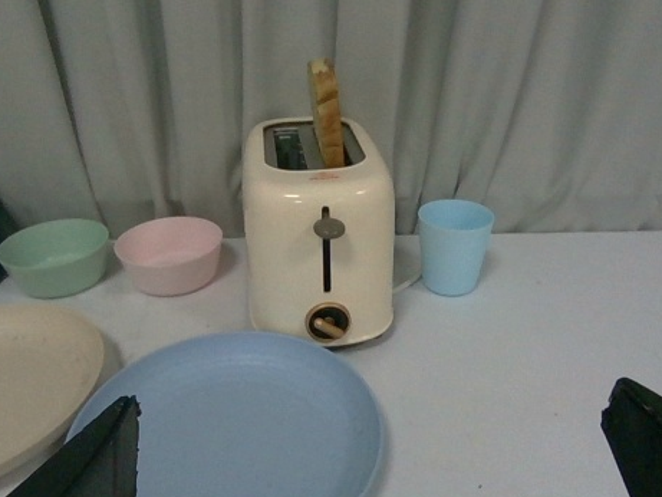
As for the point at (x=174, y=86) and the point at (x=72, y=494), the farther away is the point at (x=174, y=86).
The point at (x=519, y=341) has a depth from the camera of 54 cm.
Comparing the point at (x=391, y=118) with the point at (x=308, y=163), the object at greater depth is the point at (x=391, y=118).
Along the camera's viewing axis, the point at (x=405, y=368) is 50 cm out.
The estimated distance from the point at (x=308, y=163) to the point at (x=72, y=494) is 46 cm.
